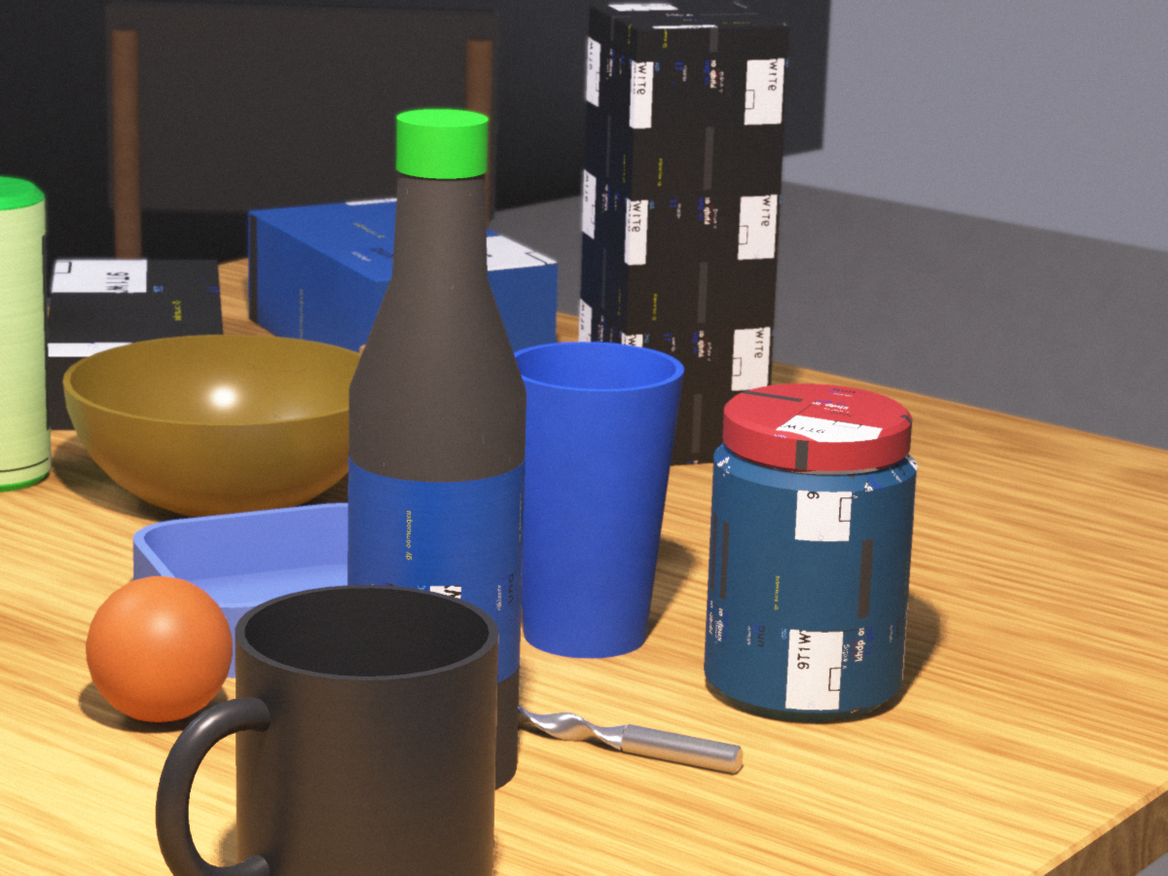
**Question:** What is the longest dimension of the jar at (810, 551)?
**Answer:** About 13 cm

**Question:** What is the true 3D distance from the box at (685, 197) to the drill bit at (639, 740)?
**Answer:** About 36 cm

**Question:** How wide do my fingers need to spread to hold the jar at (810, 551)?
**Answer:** About 7 cm

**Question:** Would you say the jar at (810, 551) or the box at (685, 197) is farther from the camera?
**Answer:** The box

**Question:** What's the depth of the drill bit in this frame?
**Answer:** About 103 cm

